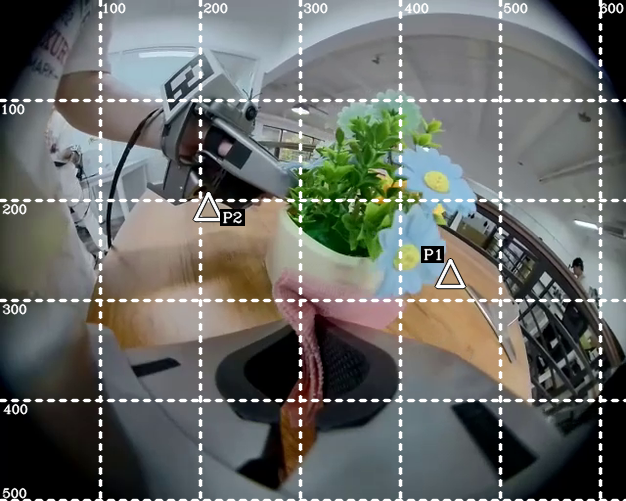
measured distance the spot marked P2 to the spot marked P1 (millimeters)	556
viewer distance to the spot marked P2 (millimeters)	284
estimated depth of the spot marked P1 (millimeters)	255
